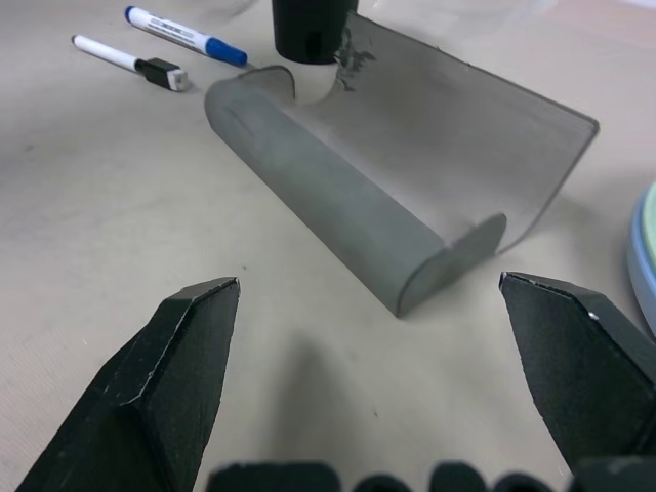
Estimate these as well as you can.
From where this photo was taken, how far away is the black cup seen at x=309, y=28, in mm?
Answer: about 271 mm
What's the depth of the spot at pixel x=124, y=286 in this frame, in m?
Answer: about 0.142 m
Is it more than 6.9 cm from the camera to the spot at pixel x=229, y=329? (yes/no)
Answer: yes
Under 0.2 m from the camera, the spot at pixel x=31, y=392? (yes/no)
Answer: yes
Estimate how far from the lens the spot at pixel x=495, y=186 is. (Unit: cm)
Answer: about 18.0 cm
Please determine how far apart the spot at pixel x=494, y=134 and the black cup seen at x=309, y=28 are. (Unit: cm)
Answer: about 16.1 cm
